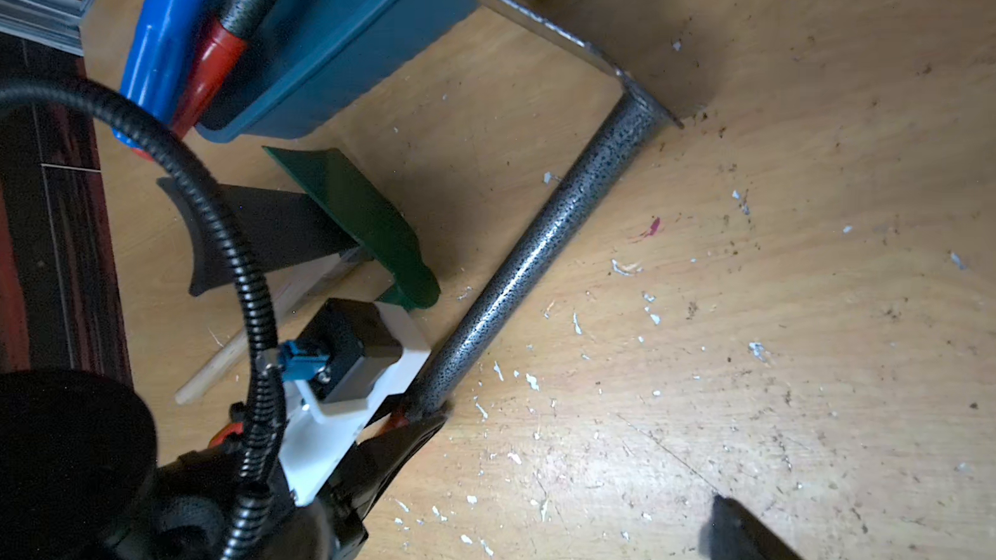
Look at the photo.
what vertical direction in the picture gets the gripper away from the red grip seen at [223, 47], down or up? down
Is the red grip seen at [223, 47] positioned to the right of the end effector? Answer yes or no. no
Is the blue grip seen at [172, 13] to the left or right of the gripper in the image? left
